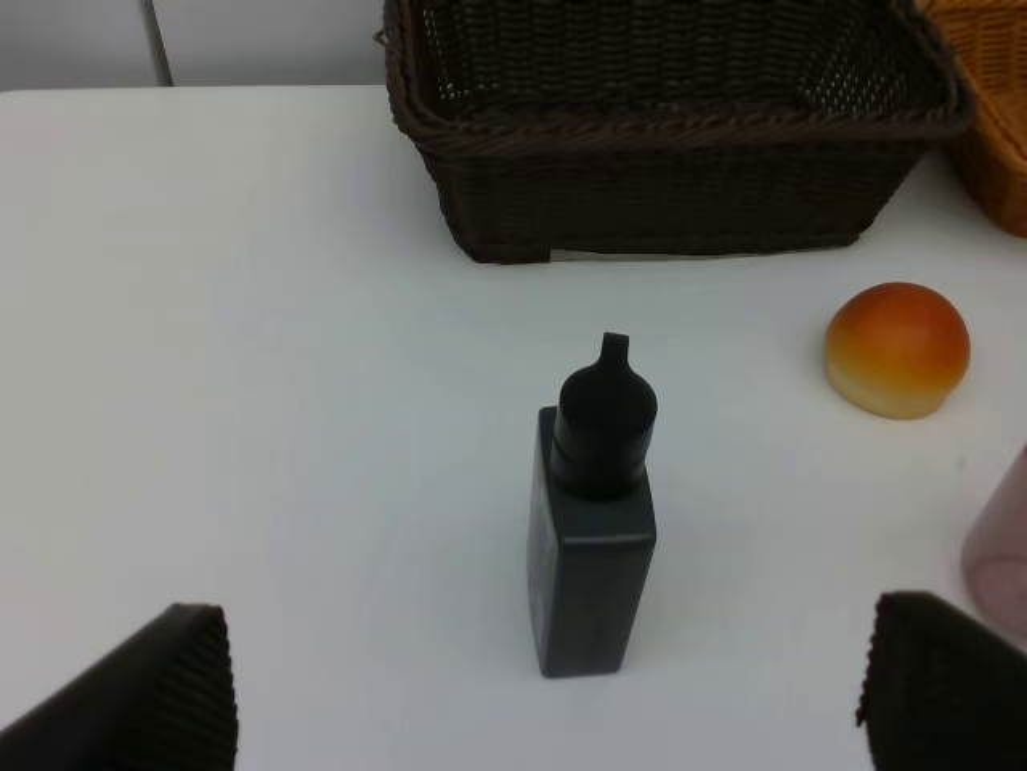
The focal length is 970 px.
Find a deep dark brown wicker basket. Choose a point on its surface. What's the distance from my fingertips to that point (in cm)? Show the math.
Where the fingertips would meet: at (548, 629), depth: about 12.4 cm
Deep dark brown wicker basket: at (674, 195), depth: about 49.4 cm
Forward = object depth - fingertip depth = 49.4 - 12.4 = 37.0 cm
Right of the fingertips: about 7.4 cm
Down from the fingertips: about -13.0 cm
Total distance = sqrt(forward^2 + right^2 + down^2) = sqrt(37.0^2 + 7.4^2 + (-13.0)^2) = 39.9 cm
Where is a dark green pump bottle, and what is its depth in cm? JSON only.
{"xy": [596, 545], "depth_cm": 29.3}
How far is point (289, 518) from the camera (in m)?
0.42
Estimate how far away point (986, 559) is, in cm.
39.1
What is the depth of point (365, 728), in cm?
36.9
